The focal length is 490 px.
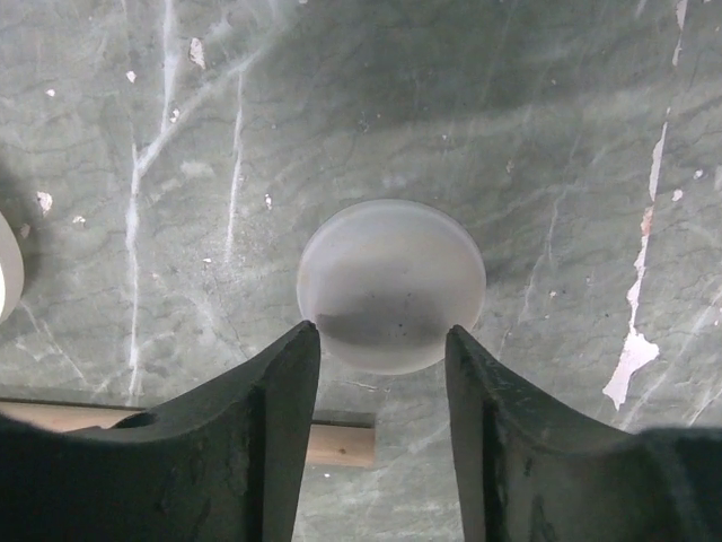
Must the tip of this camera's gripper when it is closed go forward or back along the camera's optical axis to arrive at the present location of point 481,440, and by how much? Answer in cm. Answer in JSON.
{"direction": "back", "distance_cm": 6.7}

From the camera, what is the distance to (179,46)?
13.7 cm

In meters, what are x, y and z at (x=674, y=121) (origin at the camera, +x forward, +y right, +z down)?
(0.142, 0.097, -0.046)

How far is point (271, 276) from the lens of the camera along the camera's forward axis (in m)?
0.17

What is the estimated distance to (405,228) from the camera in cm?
14.4

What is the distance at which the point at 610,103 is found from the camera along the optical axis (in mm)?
140

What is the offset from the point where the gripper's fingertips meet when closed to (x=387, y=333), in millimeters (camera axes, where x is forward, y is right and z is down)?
(2, 2, 1)

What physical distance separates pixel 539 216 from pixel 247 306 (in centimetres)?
10.4

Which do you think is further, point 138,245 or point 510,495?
point 138,245

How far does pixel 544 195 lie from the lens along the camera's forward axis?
15.3 centimetres

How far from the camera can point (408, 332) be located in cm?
15.2

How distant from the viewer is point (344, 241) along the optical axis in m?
0.15

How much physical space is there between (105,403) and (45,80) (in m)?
0.12

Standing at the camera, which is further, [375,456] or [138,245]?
[375,456]

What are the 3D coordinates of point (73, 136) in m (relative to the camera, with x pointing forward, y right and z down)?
(0.148, -0.083, -0.039)

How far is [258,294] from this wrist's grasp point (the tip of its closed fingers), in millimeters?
48

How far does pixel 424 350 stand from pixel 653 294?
8.9 cm

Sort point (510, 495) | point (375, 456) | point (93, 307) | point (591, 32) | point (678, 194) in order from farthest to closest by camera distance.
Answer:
point (375, 456)
point (93, 307)
point (678, 194)
point (591, 32)
point (510, 495)

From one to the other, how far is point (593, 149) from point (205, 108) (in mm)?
117

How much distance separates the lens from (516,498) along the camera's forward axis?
0.06m

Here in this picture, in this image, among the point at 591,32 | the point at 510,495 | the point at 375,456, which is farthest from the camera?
the point at 375,456

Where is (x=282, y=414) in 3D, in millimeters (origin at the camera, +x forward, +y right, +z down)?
(106, -17, 31)

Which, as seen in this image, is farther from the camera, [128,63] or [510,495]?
[128,63]

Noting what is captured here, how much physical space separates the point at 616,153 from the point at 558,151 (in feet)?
0.06

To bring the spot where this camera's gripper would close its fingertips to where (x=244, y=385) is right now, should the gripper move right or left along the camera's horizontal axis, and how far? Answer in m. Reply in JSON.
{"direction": "left", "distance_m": 0.029}

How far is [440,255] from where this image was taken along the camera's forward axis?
145mm

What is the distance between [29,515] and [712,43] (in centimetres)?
18.0
